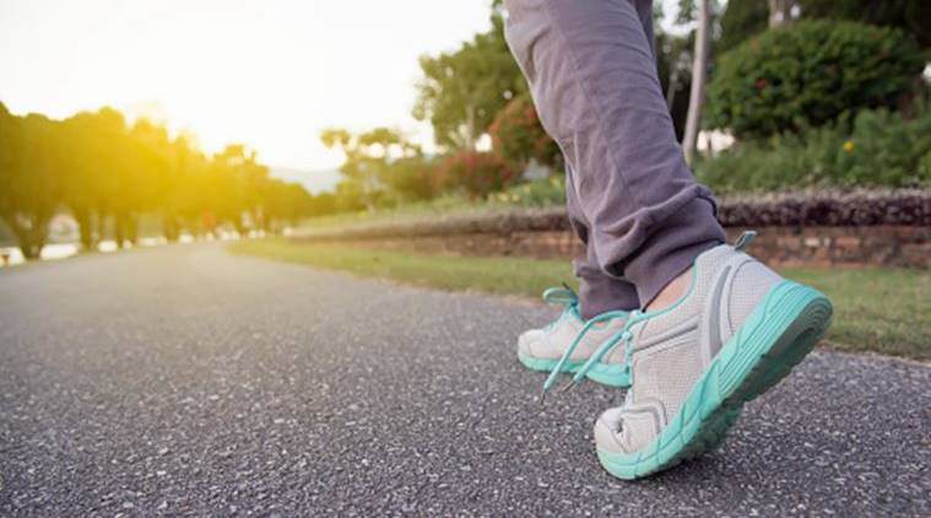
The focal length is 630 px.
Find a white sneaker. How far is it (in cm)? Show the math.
Position in the image: (707, 361)
Edge pixels: (606, 469), (783, 280)
Span in the image = sqrt((783 - 606)^2 + (469 - 280)^2) = 259 px
True span: about 22.3 cm
Depth = focal length * true span / span in the image = 630 * 22.3 / 259 = 54.2 cm
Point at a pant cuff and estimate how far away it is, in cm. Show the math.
Position in the image: (674, 248)
Edge pixels: (637, 292), (713, 203)
Span in the image = sqrt((713 - 637)^2 + (292 - 203)^2) = 117 px
True span: about 11.0 cm
Depth = focal length * true span / span in the image = 630 * 11.0 / 117 = 59.2 cm
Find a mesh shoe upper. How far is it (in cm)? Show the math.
Position in the image: (683, 345)
Edge pixels: (607, 448), (747, 257)
Span in the image = sqrt((747 - 607)^2 + (448 - 257)^2) = 237 px
True span: about 21.3 cm
Depth = focal length * true span / span in the image = 630 * 21.3 / 237 = 56.6 cm
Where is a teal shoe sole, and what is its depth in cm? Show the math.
Position in the image: (735, 378)
Edge pixels: (627, 479), (821, 292)
Span in the image = sqrt((821 - 627)^2 + (479 - 292)^2) = 269 px
True span: about 21.6 cm
Depth = focal length * true span / span in the image = 630 * 21.6 / 269 = 50.6 cm
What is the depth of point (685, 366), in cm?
56.2
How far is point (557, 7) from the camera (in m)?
0.615
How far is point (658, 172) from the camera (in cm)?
58.4
